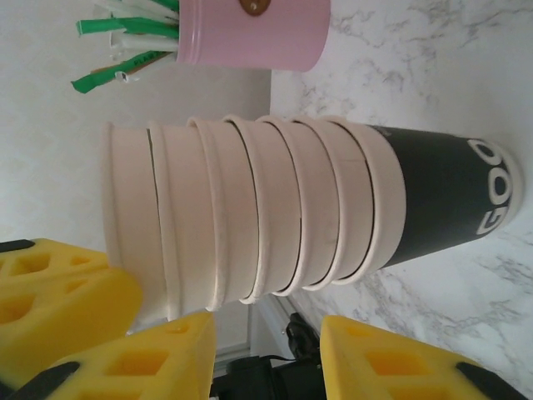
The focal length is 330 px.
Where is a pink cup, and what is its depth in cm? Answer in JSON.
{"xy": [284, 37], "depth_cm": 34.4}
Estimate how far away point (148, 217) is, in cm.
10.5
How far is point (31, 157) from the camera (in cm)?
48.2
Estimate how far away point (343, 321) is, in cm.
8.3
